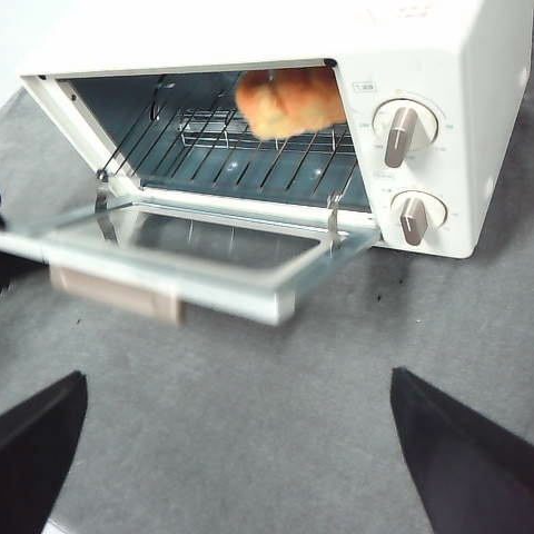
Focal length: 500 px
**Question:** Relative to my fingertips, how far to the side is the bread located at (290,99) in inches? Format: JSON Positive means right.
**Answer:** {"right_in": 1.4}

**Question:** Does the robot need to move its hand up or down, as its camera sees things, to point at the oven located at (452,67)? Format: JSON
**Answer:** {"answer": "up"}

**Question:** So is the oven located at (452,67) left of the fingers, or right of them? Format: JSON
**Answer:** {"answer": "right"}

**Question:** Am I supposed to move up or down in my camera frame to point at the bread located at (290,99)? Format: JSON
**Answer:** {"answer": "up"}

